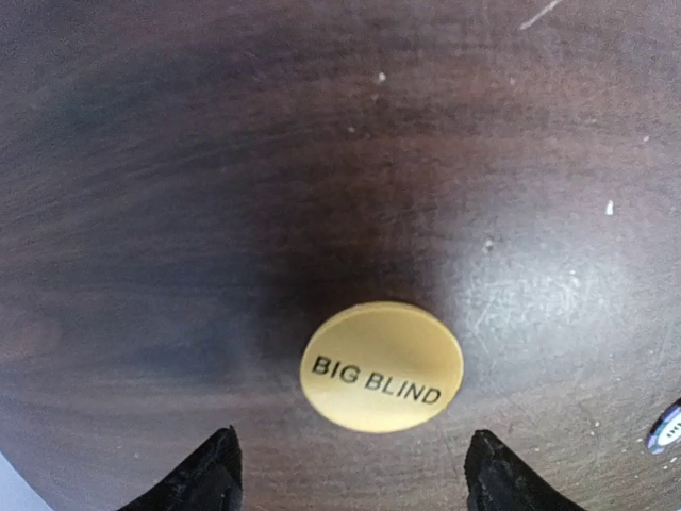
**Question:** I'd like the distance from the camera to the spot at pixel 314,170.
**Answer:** The spot at pixel 314,170 sits about 8.2 cm away.

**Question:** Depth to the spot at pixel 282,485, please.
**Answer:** The depth is 13.0 cm.

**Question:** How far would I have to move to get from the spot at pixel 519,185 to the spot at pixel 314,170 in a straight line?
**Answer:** I get 5.1 cm.

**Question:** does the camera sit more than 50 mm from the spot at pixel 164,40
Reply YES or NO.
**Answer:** YES

